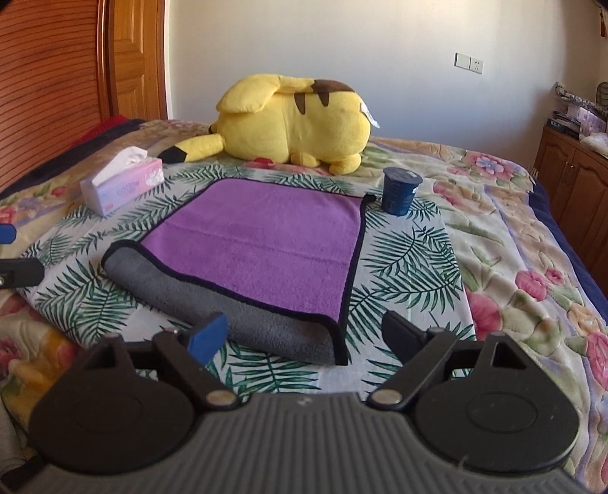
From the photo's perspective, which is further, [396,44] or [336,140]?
[396,44]

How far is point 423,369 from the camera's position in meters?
0.066

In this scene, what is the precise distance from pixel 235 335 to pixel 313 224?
8.53 inches

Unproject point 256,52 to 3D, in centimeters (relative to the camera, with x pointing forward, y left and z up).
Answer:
(138.9, 29.9, 120.3)

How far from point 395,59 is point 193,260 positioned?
1539 millimetres

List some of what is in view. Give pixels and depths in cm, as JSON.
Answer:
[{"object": "towel", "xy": [261, 247], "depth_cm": 35.6}]

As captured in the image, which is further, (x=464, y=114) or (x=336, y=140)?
(x=464, y=114)

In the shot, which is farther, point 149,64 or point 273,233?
point 149,64

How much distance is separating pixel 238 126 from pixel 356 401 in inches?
26.20

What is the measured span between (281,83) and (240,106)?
0.117 meters

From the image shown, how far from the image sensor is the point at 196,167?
582mm

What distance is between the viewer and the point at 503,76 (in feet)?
3.533

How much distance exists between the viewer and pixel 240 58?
1.429 m

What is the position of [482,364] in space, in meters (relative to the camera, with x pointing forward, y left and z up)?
(0.063, -0.050, -0.032)

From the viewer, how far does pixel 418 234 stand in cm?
41.8

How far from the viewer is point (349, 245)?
37.3cm

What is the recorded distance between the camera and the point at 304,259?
1.133 ft

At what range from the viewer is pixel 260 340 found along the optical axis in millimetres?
236
